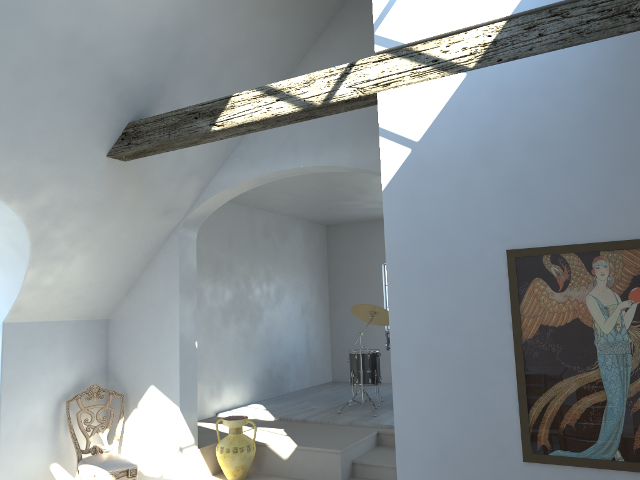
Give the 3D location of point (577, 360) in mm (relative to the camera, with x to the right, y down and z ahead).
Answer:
(1231, 579, 2653)

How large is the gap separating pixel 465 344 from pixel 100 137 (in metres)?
3.11

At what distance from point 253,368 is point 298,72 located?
4.72 meters

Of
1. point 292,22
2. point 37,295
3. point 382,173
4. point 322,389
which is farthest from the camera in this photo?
point 322,389

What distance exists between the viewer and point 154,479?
5.50 metres

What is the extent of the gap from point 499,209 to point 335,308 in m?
7.73

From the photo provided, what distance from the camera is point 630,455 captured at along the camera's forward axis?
8.25ft

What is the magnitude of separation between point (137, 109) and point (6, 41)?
1096 mm

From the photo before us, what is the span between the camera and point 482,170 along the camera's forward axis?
2961 millimetres

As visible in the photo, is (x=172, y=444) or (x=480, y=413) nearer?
(x=480, y=413)

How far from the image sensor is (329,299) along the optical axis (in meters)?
10.6

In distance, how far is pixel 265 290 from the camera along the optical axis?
8728 millimetres

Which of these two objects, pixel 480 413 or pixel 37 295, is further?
pixel 37 295

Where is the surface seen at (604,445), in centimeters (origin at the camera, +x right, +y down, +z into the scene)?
(132, 95, 257)

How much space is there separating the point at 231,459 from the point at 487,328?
354cm

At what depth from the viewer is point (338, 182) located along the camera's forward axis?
7.13 meters

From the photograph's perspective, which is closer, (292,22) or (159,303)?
(292,22)

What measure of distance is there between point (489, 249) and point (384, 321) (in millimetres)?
4742

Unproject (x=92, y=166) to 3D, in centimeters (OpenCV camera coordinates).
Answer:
(-181, -59, 442)

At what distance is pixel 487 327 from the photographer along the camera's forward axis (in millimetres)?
2872

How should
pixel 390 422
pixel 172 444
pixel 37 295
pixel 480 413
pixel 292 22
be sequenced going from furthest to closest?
pixel 390 422
pixel 172 444
pixel 37 295
pixel 292 22
pixel 480 413

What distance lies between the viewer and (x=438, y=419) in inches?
116

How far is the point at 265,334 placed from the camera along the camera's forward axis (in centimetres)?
862
